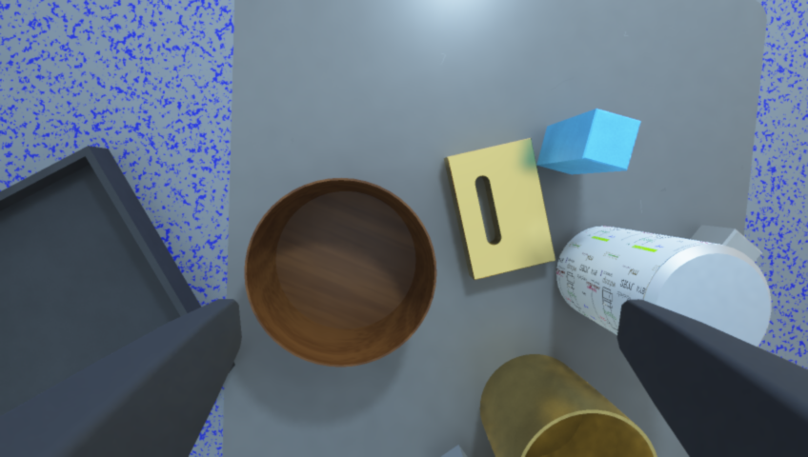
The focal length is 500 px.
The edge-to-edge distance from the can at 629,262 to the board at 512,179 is 7 mm.
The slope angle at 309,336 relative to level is 81°.
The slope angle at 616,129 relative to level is 0°.
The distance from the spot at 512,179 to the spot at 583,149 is 65 mm.
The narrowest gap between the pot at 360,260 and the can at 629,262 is 94 mm.
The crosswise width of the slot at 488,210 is 10 mm.
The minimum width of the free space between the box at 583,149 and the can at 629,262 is 40 mm.
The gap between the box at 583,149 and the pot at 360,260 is 94 mm.
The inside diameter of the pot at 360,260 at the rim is 109 mm.
